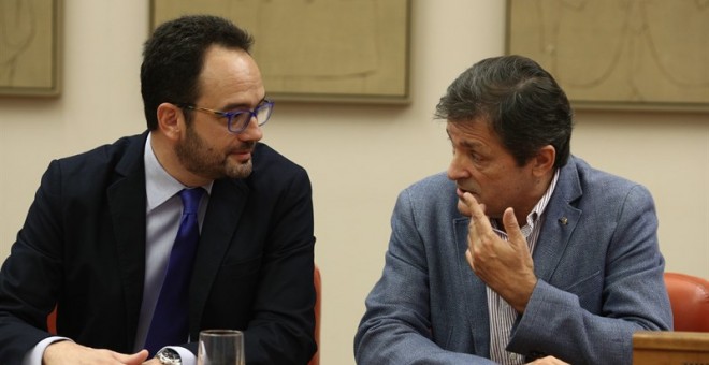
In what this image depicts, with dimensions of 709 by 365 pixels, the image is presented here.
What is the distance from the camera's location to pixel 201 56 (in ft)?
18.0

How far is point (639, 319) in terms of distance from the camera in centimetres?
500

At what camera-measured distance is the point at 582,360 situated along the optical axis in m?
4.93

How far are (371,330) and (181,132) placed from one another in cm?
75

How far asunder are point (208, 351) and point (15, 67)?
4167 millimetres

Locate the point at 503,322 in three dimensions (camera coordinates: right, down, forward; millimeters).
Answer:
(367, 345, 5311)

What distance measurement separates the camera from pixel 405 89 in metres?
7.58

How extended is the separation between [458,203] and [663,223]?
2.36m

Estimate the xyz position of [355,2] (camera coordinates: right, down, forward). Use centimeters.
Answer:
(0, -63, 757)

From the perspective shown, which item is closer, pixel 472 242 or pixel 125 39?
pixel 472 242

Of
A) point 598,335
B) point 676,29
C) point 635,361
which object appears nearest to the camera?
point 635,361

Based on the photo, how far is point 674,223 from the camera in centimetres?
764

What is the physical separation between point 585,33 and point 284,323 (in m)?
2.45

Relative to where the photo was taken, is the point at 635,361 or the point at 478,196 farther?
the point at 478,196

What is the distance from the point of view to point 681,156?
7.57 m

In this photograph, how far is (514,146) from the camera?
16.9 feet

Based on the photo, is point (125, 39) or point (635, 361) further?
point (125, 39)

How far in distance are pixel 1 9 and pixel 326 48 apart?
1.19 metres

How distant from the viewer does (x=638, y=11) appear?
291 inches

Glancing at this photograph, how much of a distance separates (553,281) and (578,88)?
228cm

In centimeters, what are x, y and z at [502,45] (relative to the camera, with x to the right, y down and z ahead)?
(52, -48, 761)

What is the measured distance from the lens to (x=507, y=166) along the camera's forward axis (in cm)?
521

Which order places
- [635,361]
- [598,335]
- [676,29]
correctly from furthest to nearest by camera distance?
[676,29] > [598,335] > [635,361]
